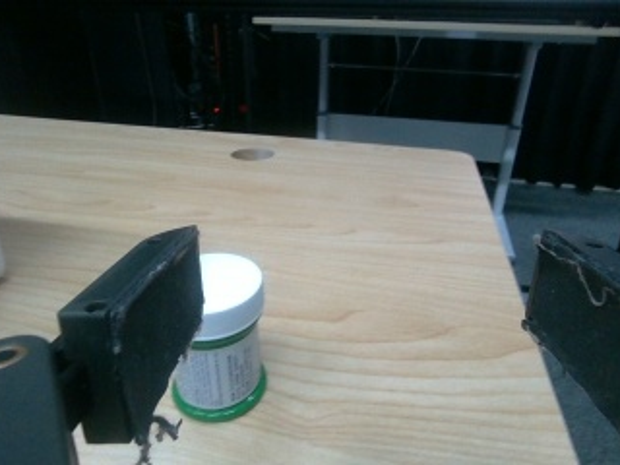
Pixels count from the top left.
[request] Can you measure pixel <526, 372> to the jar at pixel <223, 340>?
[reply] 13.9 cm.
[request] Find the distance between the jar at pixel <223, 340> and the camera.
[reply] 15.1 cm.
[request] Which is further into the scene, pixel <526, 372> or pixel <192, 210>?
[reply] Pixel <192, 210>.
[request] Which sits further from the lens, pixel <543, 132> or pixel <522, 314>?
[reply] Pixel <543, 132>.
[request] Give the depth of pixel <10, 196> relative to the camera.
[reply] 37.0 cm.
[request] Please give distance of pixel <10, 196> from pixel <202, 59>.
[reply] 187.1 cm.
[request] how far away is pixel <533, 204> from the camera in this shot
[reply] 203.7 cm.
